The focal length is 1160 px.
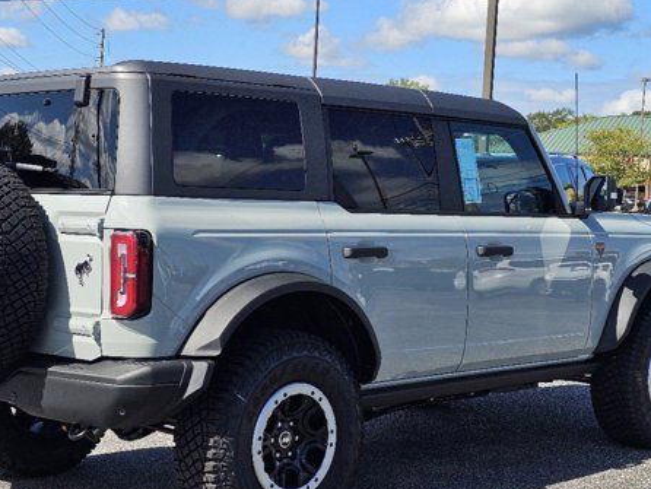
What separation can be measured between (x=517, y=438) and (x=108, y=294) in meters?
3.52

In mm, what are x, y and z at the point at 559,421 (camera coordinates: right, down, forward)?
(1560, 1177, 7729)

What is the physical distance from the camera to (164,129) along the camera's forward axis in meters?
4.56

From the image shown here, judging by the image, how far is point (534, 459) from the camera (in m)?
6.56

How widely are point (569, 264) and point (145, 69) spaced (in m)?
2.77

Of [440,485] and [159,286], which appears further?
[440,485]

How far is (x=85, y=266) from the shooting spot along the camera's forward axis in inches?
176

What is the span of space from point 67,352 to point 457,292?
1967 mm

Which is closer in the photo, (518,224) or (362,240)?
(362,240)

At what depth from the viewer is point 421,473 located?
6.13 metres

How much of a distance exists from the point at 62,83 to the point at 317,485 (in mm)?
1997

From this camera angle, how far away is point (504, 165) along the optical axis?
6192mm

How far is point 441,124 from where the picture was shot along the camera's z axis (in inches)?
229

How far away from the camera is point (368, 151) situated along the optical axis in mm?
5422

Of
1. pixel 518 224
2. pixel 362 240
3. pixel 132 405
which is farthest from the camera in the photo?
pixel 518 224

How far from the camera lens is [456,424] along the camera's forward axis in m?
7.52

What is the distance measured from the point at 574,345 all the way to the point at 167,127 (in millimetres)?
2879

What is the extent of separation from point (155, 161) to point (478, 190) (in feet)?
6.69

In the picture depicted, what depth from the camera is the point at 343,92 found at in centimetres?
539

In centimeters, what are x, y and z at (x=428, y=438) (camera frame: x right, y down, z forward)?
(63, 118, 705)

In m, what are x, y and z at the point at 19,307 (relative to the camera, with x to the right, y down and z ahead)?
(-1.17, 0.24, 4.40)

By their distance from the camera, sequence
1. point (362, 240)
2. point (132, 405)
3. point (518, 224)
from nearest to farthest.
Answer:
1. point (132, 405)
2. point (362, 240)
3. point (518, 224)

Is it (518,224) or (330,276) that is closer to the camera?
(330,276)
